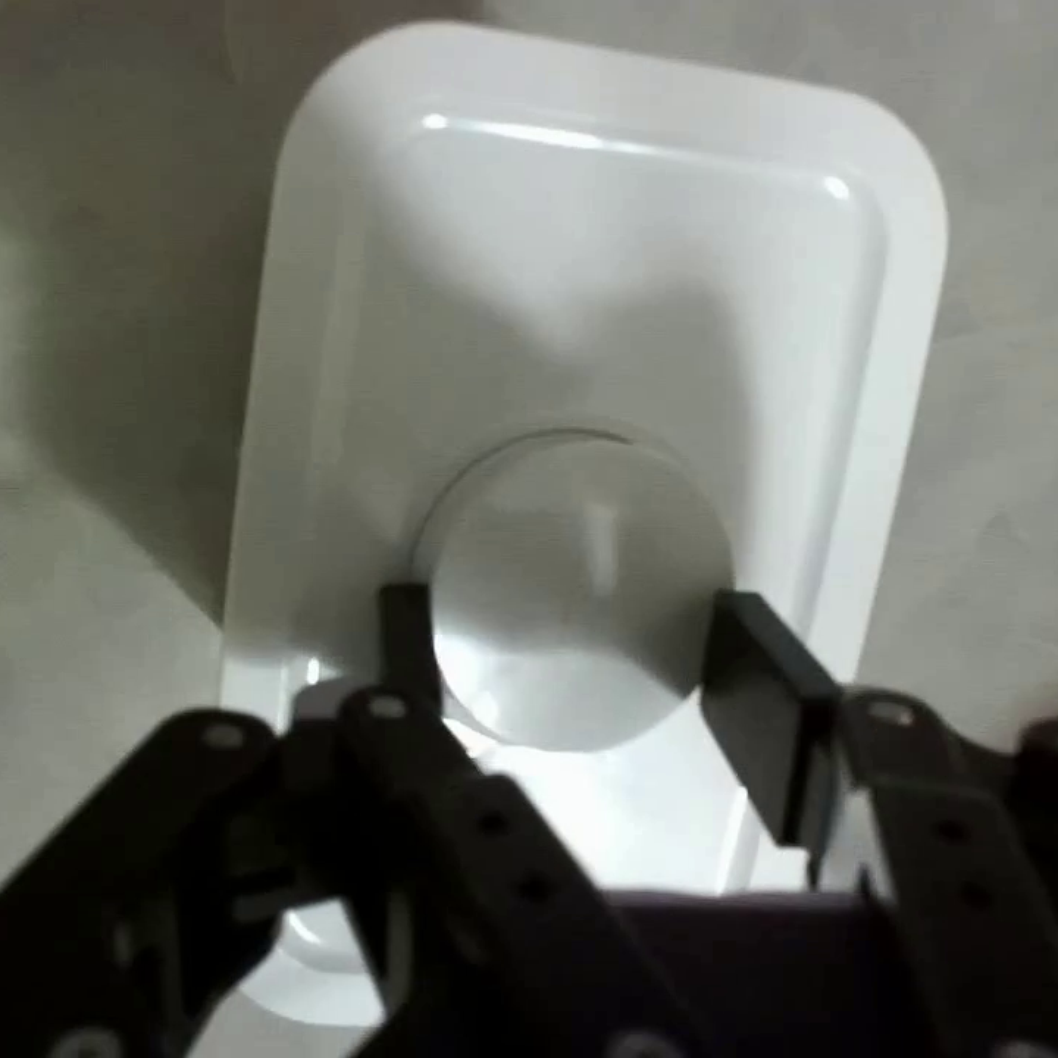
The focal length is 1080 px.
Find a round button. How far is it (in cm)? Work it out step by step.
Location: (576, 570)
Endpoints: (547, 436), (614, 744)
Apparent size = √((614 − 547)² + (744 − 436)²) = 315 px
Actual size ≈ 4.9 cm
Distance = focal length × actual size ÷ apparent size = 1080 × 4.9 ÷ 315 = 16.8 cm
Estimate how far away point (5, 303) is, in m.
0.307
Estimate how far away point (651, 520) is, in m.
0.159
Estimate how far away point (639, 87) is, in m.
0.151
